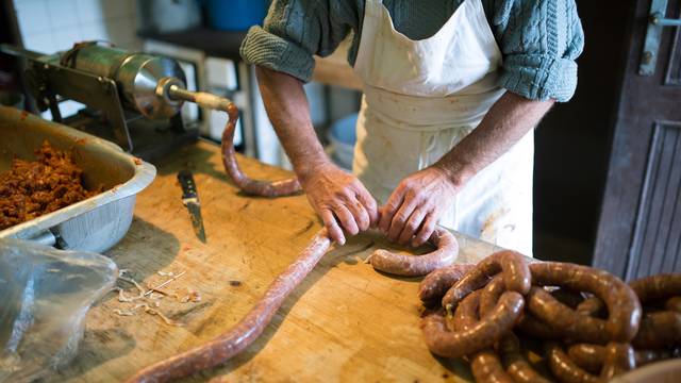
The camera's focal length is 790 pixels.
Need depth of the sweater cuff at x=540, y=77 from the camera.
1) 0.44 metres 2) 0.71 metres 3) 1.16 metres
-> 3
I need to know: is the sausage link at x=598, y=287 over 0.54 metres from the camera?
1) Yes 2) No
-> 1
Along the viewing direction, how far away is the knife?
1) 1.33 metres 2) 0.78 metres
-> 1
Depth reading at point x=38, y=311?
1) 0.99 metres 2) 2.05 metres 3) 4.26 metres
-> 1
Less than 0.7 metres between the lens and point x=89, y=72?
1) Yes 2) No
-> 2
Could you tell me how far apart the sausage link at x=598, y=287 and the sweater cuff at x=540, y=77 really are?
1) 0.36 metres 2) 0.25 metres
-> 1
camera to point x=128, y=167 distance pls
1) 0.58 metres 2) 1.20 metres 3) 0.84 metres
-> 2
